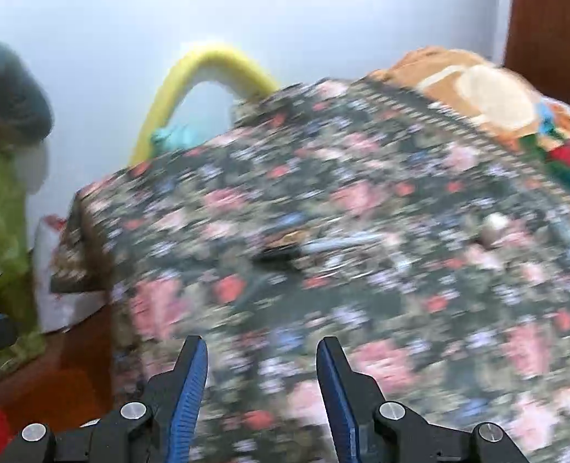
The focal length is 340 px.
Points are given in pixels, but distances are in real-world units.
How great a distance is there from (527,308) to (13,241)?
2.777 ft

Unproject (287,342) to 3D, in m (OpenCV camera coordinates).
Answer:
(0.003, 0.097, 0.287)

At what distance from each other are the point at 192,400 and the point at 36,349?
0.970 m

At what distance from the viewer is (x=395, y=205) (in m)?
0.418

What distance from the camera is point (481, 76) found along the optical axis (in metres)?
0.558

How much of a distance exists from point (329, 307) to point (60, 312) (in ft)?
2.730

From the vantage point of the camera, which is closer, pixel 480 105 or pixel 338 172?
pixel 338 172

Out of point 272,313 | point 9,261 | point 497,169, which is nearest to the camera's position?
point 272,313

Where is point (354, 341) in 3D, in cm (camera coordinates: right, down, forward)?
(6.4, 9.6, 28.7)

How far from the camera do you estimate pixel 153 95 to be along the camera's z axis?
38.39 inches

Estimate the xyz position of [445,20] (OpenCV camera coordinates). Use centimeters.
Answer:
(96.9, -126.6, 155.6)

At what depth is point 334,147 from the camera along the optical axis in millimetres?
520

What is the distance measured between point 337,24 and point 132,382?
1423mm

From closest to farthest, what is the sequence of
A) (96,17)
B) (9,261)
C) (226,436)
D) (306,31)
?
(226,436) → (9,261) → (96,17) → (306,31)

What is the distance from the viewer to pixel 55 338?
0.789 metres

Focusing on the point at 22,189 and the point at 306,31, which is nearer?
the point at 22,189

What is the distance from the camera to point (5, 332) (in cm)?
13.9

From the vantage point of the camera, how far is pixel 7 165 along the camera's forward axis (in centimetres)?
69.8

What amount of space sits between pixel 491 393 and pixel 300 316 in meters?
0.196

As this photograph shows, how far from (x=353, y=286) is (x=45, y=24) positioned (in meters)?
1.013

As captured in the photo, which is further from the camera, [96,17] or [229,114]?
[229,114]

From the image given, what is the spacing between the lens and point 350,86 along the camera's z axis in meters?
0.602

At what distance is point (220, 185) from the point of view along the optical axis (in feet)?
1.398
